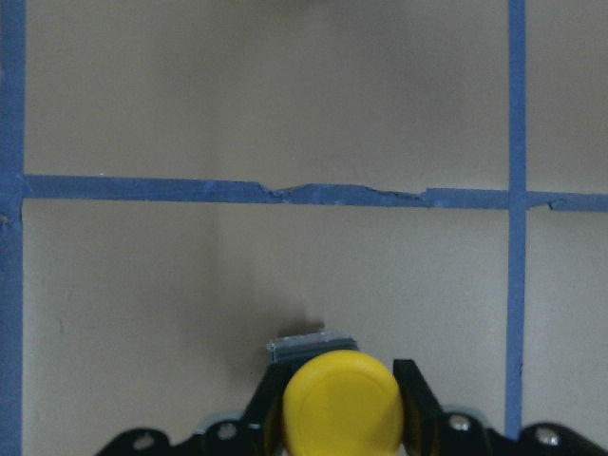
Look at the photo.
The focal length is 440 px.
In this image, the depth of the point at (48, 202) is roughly 18.7 cm.
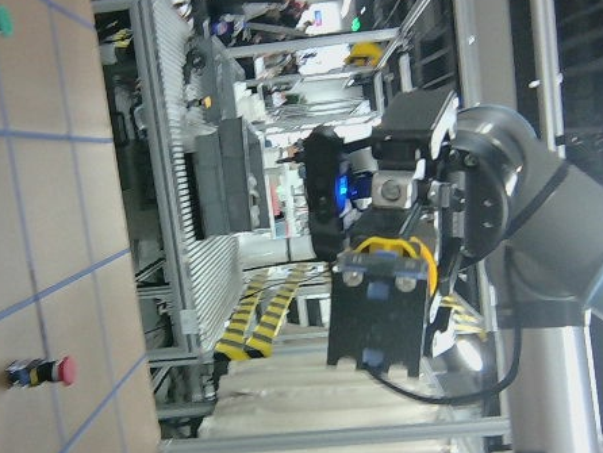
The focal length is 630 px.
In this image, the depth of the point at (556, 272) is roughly 49.5 cm.
